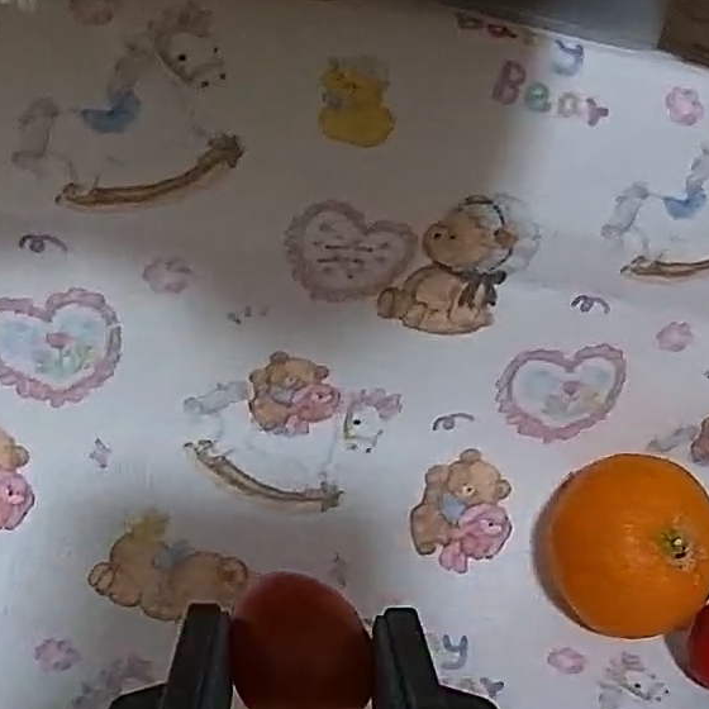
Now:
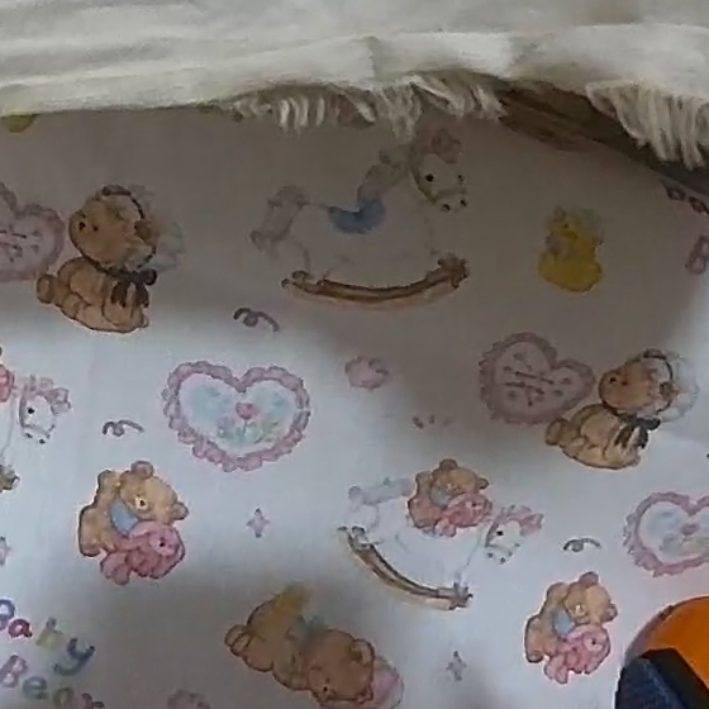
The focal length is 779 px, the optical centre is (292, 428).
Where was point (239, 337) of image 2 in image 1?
[31, 265]
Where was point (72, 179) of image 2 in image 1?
out of view
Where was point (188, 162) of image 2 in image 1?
out of view
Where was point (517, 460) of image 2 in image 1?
[354, 340]
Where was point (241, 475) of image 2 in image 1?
[71, 407]
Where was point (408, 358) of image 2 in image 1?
[205, 252]
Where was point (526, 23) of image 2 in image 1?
out of view
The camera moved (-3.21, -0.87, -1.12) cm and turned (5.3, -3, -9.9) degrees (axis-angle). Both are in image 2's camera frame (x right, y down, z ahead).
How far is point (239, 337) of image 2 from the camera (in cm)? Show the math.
Same point in image 1: (31, 265)
Lens distortion: too large to triangulate
Depth: about 18.3 cm
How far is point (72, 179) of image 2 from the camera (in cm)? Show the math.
Same point in image 1: out of view, so can't triangulate
Depth: about 16.4 cm
